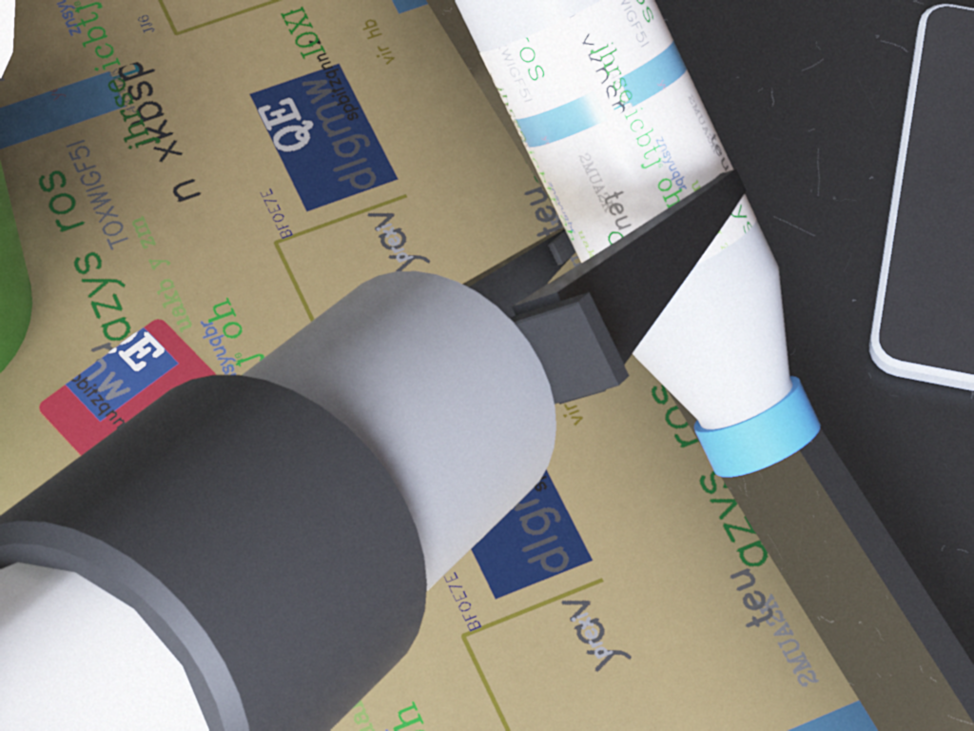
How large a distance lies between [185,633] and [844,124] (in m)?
0.54

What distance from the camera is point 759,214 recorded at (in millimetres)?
914

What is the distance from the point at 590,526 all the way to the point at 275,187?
173 millimetres

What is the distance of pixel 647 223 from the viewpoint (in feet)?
1.97

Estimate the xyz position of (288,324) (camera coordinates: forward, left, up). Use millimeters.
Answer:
(890, 69, 14)

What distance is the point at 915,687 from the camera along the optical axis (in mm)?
776

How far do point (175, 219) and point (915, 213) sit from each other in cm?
26.3

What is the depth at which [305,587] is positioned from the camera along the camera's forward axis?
46.9 centimetres

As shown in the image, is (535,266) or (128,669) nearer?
(128,669)

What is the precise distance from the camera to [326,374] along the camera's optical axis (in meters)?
0.52

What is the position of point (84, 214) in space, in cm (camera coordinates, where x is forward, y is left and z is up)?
(91.0, 14.3, 5.4)

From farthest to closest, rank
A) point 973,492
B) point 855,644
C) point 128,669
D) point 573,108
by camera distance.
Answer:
point 973,492, point 855,644, point 573,108, point 128,669

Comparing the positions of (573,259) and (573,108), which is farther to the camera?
(573,259)

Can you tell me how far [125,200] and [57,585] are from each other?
1.562ft

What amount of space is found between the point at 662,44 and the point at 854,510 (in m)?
0.20

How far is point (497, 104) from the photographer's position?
0.93m

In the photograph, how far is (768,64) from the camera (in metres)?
0.95

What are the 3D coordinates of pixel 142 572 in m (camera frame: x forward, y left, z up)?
(0.449, 0.061, -0.036)

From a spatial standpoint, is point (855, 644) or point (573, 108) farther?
point (855, 644)

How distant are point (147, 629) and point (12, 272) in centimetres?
42.1

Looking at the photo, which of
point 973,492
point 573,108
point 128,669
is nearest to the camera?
point 128,669

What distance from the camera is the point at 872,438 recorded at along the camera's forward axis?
2.857 ft

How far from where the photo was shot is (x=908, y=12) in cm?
96.0
